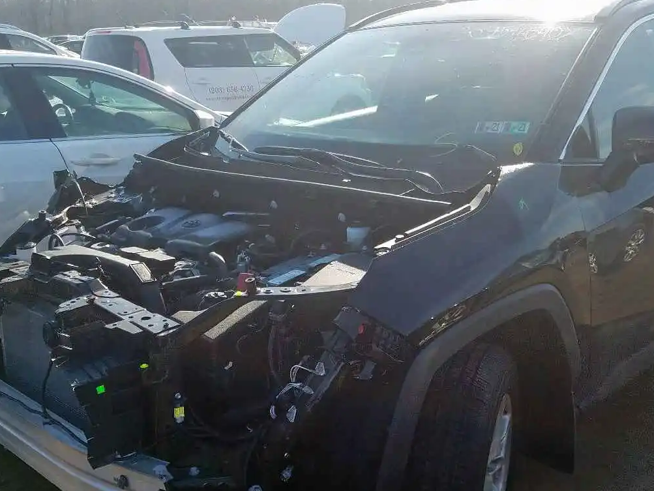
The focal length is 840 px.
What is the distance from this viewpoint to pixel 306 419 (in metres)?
2.17

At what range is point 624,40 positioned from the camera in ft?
11.2

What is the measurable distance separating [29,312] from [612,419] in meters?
2.76

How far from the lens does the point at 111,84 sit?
5869mm

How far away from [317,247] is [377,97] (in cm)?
117

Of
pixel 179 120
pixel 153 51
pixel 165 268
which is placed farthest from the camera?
pixel 153 51

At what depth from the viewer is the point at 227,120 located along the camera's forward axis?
431cm

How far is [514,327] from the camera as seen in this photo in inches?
108

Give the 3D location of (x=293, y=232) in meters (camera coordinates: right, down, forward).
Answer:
(-0.12, -0.05, 3.06)

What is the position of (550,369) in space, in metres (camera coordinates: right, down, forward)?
(0.77, 0.43, 2.84)

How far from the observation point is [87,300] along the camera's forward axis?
8.20 ft

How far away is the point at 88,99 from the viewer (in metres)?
5.67

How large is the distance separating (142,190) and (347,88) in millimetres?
1089

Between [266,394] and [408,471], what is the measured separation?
0.46 metres

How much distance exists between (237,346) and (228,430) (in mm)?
235

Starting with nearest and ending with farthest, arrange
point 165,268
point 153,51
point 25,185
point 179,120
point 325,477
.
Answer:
point 325,477, point 165,268, point 25,185, point 179,120, point 153,51

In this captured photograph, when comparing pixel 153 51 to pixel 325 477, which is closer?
pixel 325 477

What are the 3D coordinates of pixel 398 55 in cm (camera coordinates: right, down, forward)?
(33, -89, 397)

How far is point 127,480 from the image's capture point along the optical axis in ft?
7.46

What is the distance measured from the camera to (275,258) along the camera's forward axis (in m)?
2.93

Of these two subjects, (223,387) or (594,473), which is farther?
(594,473)

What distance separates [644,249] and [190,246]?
1.73 m

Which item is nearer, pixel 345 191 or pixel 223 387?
pixel 223 387
